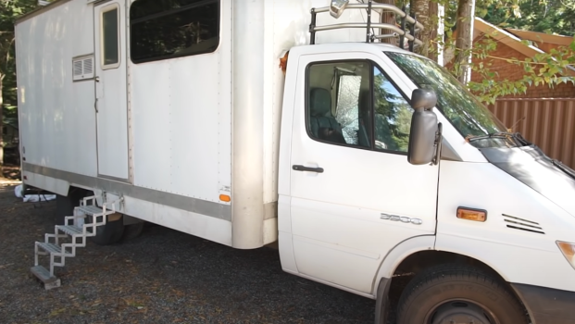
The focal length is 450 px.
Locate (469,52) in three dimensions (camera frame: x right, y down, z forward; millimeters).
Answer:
(2470, -1486, 6070)

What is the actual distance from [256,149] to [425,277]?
1551mm

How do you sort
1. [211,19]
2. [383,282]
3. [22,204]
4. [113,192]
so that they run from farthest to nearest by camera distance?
[22,204], [113,192], [211,19], [383,282]

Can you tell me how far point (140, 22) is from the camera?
4469mm

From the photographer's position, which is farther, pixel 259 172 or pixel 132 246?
pixel 132 246

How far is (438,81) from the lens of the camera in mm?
3381

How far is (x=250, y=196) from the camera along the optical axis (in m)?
3.56

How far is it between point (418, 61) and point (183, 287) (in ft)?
10.3

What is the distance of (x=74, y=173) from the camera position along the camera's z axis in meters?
5.60

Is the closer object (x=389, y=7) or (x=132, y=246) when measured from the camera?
(x=389, y=7)

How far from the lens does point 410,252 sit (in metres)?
3.00

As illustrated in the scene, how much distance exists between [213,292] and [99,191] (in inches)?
72.3

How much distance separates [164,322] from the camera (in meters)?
3.87

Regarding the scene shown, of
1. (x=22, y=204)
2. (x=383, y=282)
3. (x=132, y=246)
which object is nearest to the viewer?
(x=383, y=282)

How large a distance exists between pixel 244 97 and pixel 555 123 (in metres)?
5.92

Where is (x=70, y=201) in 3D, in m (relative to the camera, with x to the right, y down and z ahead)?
(-2.95, 0.54, 6.10)

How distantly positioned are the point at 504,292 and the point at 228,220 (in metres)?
2.06

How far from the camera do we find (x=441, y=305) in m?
2.92

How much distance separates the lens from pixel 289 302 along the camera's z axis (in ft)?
14.0

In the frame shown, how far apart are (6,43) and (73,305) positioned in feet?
40.6

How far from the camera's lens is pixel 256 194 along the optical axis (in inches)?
141

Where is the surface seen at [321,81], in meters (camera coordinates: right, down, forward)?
(0.26, -0.62, 3.43)

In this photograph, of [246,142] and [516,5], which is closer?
[246,142]
